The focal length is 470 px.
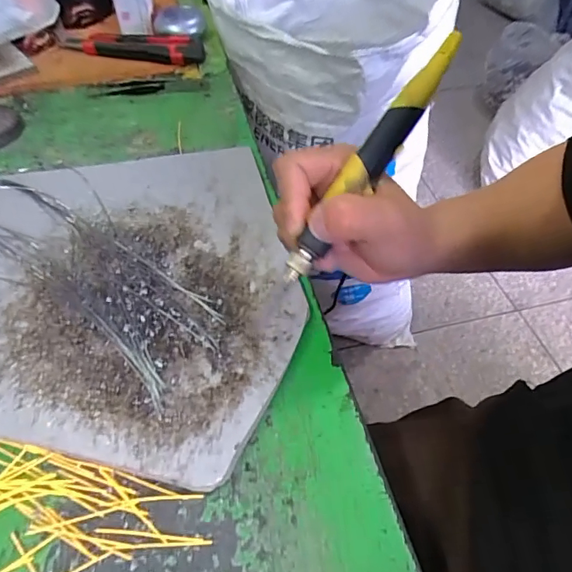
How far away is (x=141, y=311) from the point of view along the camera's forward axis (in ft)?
0.988

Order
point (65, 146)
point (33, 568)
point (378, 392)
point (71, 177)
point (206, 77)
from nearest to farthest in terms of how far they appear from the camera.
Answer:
point (33, 568), point (71, 177), point (65, 146), point (206, 77), point (378, 392)

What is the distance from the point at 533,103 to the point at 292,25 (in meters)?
0.843

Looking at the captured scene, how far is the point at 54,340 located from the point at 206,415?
11.1 centimetres

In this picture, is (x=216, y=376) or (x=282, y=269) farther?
(x=282, y=269)

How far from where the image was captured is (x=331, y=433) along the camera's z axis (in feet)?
0.872

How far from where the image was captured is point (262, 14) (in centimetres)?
81.1

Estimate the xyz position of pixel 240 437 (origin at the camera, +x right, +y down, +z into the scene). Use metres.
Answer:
(-0.025, 0.082, 0.252)

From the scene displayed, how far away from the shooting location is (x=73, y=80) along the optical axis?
0.520m

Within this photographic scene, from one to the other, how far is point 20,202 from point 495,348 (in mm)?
1057

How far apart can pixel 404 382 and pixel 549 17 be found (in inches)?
66.33

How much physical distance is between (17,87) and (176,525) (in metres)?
0.485

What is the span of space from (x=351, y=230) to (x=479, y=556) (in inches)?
8.31

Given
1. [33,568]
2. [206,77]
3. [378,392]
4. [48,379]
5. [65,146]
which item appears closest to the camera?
[33,568]

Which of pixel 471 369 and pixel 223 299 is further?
pixel 471 369

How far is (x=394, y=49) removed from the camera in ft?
1.524

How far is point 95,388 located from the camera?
268 millimetres

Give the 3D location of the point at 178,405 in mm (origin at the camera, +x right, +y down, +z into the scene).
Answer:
(-60, 67, 263)

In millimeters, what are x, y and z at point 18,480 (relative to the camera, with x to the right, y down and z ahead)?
(-140, 102, 244)

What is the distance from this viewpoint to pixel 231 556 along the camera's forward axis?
0.227 meters

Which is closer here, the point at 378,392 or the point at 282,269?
the point at 282,269

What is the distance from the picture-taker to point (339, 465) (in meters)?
0.255

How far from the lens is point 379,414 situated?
1005 millimetres
